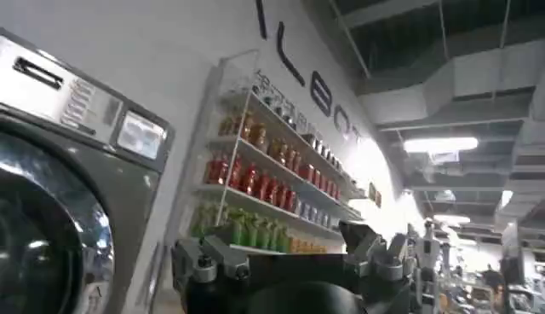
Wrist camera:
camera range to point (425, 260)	3.80 m
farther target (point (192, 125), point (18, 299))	point (192, 125)
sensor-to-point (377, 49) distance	4.86 m
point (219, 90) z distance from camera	2.08 m
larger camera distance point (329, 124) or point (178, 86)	point (329, 124)
